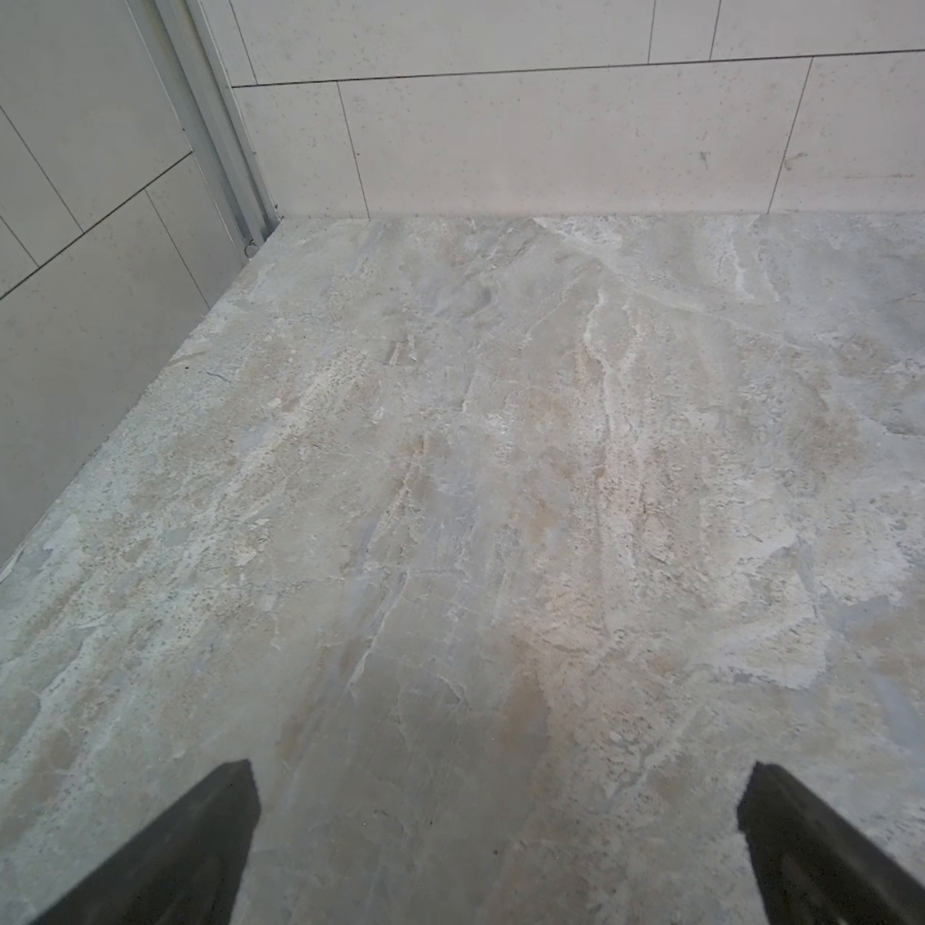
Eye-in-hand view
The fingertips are 66 mm off the table.
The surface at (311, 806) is 0 mm above the table.
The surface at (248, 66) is 86 mm above the table.
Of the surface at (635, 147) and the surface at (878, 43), the surface at (878, 43) is higher.
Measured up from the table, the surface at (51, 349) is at 23 mm.
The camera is 170 mm above the table.
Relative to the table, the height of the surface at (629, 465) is 0 mm.
